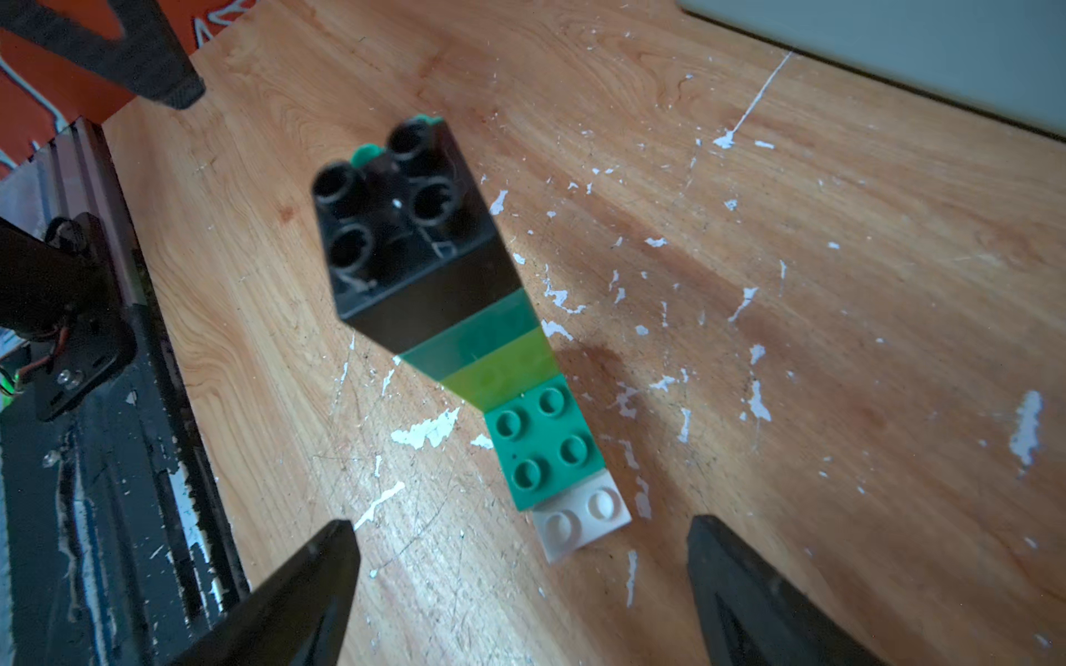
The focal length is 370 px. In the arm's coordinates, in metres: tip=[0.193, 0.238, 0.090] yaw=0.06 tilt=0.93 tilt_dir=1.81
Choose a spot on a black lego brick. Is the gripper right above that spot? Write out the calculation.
Black lego brick: at (420, 265)
Going straight down, the gripper lands at: (545, 533)
Offset right in the picture ≈ -0.006 m
Offset up in the picture ≈ 0.040 m
Picture right, in the arm's axes = (cos(yaw), sin(yaw)) = (cos(0.06), sin(0.06)) = (0.998, 0.060)
Picture up, in the arm's axes = (-sin(yaw), cos(yaw)) = (-0.060, 0.998)
Move = offset right * picture right + offset up * picture up = -0.006 * (0.998, 0.060) + 0.040 * (-0.060, 0.998) = (-0.008, 0.040) m
New position = tip + move = (0.193, 0.238) + (-0.008, 0.040) = (0.185, 0.278) m
Length of the move = sqrt((-0.008)^2 + 0.040^2) = 0.041 m
Lined up (within 0.02 m)? 0.041 >= 0.02, so no
